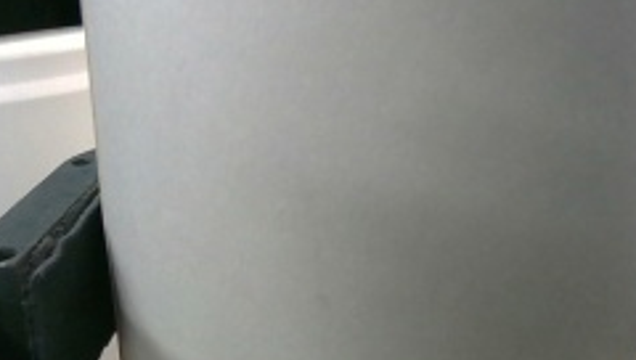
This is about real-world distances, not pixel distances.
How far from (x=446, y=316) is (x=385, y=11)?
3.0 centimetres

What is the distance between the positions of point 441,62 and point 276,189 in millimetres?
19

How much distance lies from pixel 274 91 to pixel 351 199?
12 mm

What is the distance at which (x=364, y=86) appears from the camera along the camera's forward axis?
5.0 cm

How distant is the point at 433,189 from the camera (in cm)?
5.3

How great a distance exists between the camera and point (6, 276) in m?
0.062

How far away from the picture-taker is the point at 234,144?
0.054 meters

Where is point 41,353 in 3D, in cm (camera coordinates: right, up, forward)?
(-3.1, -1.9, 6.6)

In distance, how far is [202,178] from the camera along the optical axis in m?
0.057

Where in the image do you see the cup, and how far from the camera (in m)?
(382, 83), 0.050 m

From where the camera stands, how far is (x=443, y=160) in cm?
5.2

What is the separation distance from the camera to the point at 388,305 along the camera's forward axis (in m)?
0.057

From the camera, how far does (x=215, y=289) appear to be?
0.060 meters

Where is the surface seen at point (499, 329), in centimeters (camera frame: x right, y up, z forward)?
(1.8, -1.5, 5.9)

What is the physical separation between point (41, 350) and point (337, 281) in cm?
3.5
